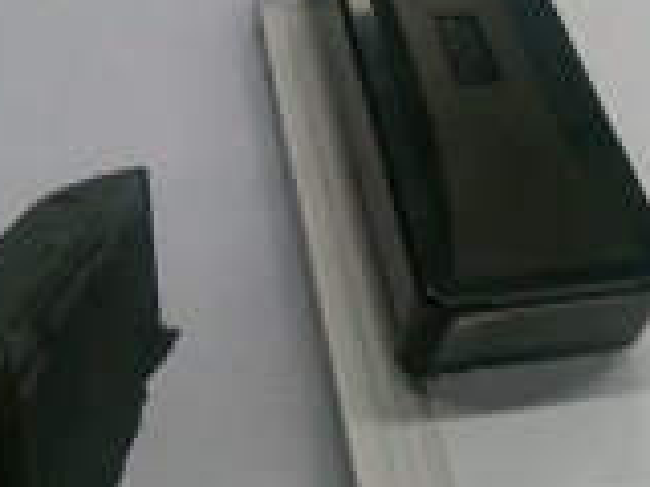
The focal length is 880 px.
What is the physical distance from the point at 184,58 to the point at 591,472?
0.461ft

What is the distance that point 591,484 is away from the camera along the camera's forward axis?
0.531 ft

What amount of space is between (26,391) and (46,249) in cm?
1.6

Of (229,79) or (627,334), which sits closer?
(627,334)

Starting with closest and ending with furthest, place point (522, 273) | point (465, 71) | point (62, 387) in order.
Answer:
point (62, 387)
point (522, 273)
point (465, 71)

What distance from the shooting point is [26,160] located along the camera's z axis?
8.11 inches

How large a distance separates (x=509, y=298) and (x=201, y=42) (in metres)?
0.12

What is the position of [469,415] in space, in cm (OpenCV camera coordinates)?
(2.8, 3.3, 16.8)

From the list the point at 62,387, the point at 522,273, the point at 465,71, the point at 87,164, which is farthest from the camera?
the point at 87,164

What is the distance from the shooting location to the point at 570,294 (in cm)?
15.1

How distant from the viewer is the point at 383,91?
173mm

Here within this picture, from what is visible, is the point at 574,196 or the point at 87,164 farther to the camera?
the point at 87,164

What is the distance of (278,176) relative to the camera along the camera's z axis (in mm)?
207

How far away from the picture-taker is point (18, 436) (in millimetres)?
70

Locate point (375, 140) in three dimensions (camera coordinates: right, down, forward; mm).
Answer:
(10, -20, 168)

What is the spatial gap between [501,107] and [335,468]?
77mm

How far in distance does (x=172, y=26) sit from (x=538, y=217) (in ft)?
0.40

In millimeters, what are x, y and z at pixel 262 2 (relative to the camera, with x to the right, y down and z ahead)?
(-16, -62, 224)

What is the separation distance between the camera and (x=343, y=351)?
0.17m

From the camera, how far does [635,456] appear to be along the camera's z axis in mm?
165

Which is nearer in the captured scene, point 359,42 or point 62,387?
point 62,387

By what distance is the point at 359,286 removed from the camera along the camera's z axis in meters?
0.18

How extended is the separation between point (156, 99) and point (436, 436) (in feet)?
0.36
